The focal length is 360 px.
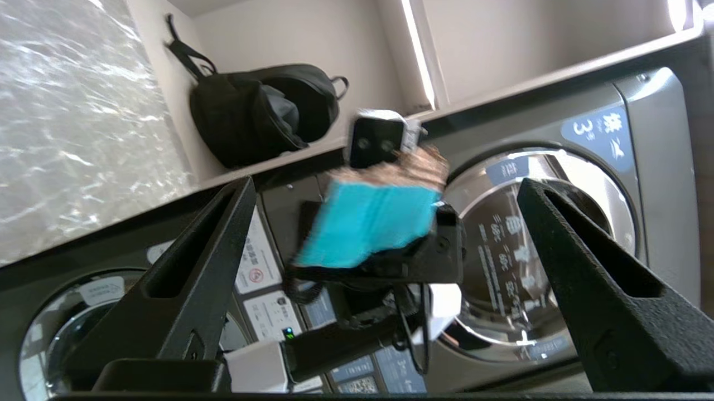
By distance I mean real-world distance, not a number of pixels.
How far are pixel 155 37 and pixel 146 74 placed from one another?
0.153m

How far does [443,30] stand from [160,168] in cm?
81.9

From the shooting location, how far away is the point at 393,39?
96.5cm

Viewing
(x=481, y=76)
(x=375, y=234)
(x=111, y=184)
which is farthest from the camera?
(x=481, y=76)

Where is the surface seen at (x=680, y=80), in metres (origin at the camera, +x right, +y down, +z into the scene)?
(0.714, -0.279, 0.788)

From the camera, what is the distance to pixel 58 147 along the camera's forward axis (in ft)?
1.449

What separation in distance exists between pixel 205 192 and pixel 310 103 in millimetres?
326

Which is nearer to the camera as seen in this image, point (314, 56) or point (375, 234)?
point (375, 234)

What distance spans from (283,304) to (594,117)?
79.1 centimetres

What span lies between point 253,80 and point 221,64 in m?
0.323

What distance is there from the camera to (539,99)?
77.2 cm

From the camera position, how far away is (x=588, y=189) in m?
0.792

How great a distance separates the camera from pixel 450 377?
901mm

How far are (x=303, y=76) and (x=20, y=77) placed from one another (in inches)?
21.04

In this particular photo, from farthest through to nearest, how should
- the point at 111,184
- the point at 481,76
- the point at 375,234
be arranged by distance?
the point at 481,76
the point at 111,184
the point at 375,234

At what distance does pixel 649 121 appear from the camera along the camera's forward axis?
770 mm

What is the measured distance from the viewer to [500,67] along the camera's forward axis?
1033 mm

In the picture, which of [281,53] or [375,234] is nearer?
[375,234]

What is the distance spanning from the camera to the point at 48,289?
84.3 centimetres

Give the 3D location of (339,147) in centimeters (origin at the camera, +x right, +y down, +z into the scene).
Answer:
(-3.6, -13.1, 80.3)

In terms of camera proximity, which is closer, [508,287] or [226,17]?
[508,287]

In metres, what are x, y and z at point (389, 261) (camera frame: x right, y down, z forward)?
(0.020, 0.033, 0.218)

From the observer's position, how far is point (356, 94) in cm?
108.4
